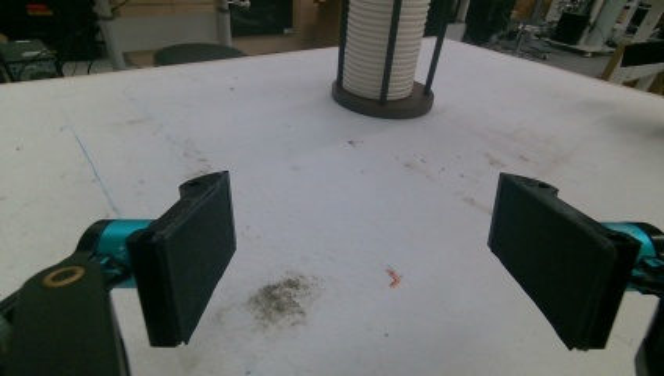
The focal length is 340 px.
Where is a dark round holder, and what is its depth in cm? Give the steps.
Location: (409, 107)
Opposite edges: (335, 100), (433, 100)
Size in the image = 433 - 335 = 98 px
Real size ~ 9.9 cm
Depth = focal length * real size / size in the image = 340 * 9.9 / 98 = 34.3 cm
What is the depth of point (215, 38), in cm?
185.5
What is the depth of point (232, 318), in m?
0.139
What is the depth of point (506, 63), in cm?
57.4
